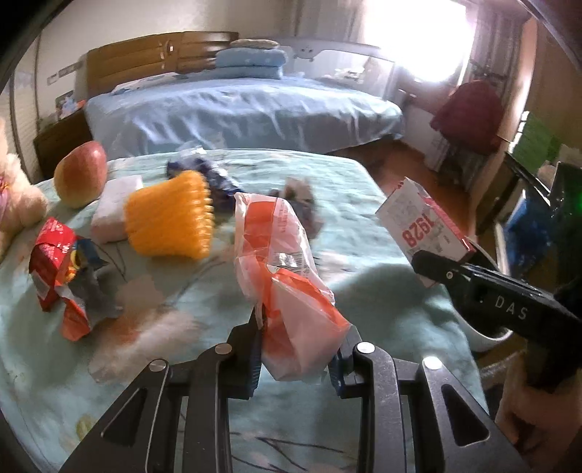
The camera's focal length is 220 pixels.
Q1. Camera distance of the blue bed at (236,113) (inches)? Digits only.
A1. 17.5

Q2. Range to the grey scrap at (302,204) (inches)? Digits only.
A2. 7.3

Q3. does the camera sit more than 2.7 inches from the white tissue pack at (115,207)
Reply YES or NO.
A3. YES

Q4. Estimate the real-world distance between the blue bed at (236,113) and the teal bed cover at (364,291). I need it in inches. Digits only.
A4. 19.1

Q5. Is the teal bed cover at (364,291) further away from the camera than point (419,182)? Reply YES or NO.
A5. NO

